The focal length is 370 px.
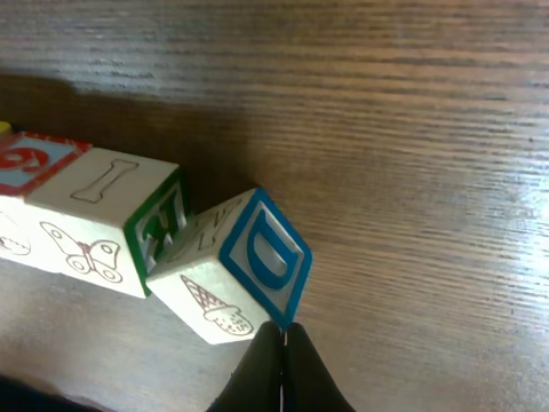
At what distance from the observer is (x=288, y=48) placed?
8.1cm

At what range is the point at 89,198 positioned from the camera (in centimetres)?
9.6

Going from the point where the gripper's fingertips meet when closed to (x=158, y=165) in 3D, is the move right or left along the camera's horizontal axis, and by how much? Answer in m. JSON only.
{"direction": "left", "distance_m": 0.035}

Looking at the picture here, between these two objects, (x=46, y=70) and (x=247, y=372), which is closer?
(x=247, y=372)

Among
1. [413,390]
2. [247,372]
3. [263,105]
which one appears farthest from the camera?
[413,390]

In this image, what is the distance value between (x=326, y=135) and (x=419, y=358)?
92mm

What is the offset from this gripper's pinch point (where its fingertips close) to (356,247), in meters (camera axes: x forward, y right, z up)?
(0.014, 0.023, 0.022)

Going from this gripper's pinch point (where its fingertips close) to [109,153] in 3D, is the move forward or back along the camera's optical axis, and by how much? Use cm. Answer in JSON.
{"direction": "forward", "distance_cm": 1.9}

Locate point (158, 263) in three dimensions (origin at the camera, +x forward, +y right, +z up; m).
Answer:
(0.103, -0.032, -0.016)

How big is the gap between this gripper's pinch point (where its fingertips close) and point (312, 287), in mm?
35

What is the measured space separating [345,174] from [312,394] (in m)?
0.054

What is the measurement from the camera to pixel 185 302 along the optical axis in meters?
0.102

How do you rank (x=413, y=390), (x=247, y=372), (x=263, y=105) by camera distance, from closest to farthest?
(x=247, y=372), (x=263, y=105), (x=413, y=390)

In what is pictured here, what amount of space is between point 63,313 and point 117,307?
50 millimetres

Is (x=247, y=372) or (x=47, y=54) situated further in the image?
(x=47, y=54)

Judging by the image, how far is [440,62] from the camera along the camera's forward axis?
0.073 m

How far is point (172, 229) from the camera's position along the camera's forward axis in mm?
109

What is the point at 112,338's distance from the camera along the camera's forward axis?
0.209 metres

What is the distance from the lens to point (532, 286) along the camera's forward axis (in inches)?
3.84

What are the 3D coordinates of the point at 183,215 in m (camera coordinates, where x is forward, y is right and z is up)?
(0.115, -0.028, -0.003)

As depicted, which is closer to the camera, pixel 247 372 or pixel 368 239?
pixel 247 372

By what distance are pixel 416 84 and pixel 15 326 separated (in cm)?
28.6

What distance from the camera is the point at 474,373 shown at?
12.7cm

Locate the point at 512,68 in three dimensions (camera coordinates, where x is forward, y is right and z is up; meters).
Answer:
(0.069, 0.045, 0.026)

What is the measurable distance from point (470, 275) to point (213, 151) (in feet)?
0.261

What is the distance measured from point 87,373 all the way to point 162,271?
0.712 ft

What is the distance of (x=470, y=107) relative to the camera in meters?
0.076
